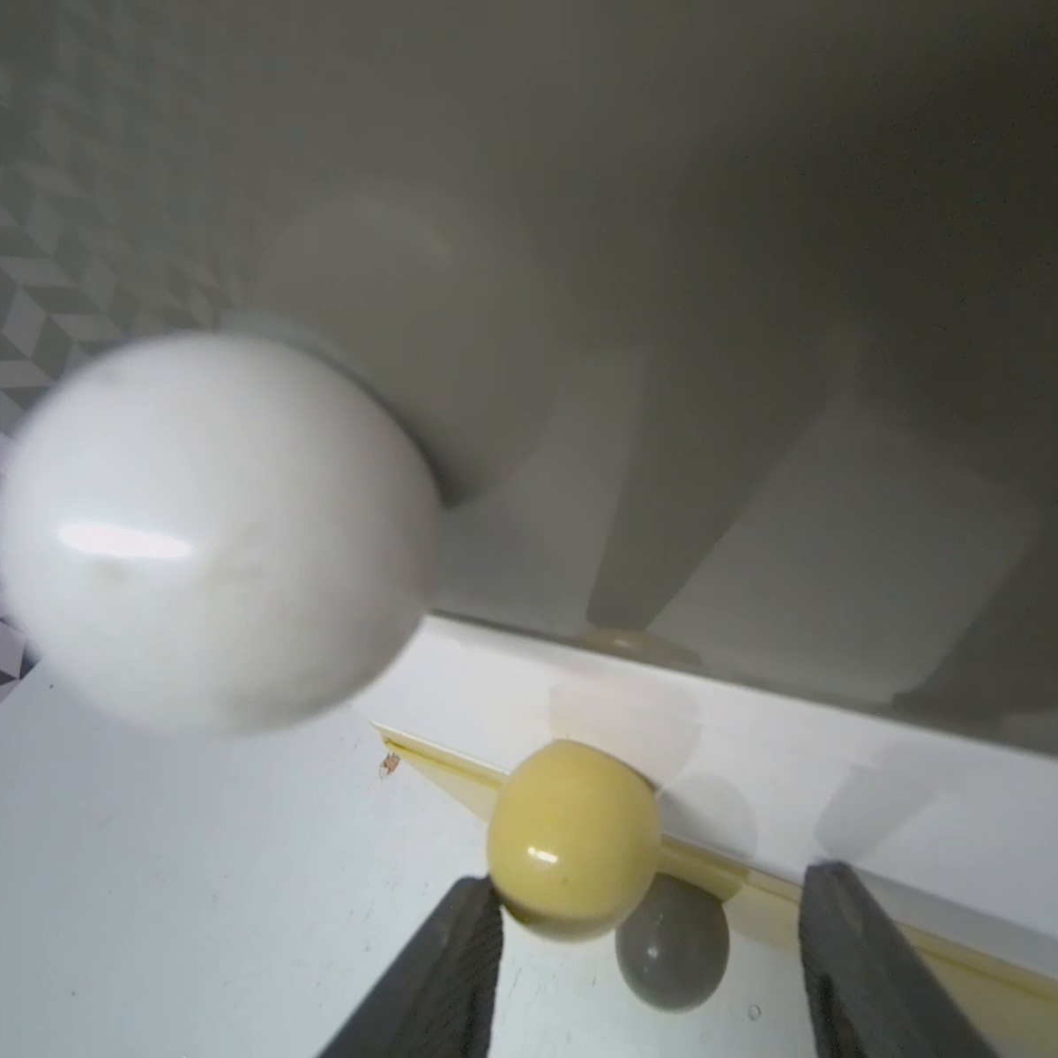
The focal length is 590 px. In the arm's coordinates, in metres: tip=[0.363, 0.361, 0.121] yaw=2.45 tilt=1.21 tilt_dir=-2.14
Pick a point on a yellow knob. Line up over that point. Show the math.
Yellow knob: at (573, 838)
Where the gripper would land: (646, 894)
Offset right in the image ≈ -0.008 m
Offset up in the image ≈ 0.005 m
Image right, in the arm's axes = (cos(yaw), sin(yaw)) = (cos(2.45), sin(2.45)) = (-0.770, 0.638)
Image up, in the arm's axes = (-sin(yaw), cos(yaw)) = (-0.638, -0.770)
Move = offset right × image right + offset up × image up = -0.008 × (-0.770, 0.638) + 0.005 × (-0.638, -0.770) = (0.003, -0.009) m
Target = tip + move = (0.363, 0.361) + (0.003, -0.009) = (0.366, 0.352) m
Length of the move = √(0.003² + (-0.009)²) = 0.009 m
Lined up to begin with (within 0.02 m)? 0.009 < 0.02, so yes
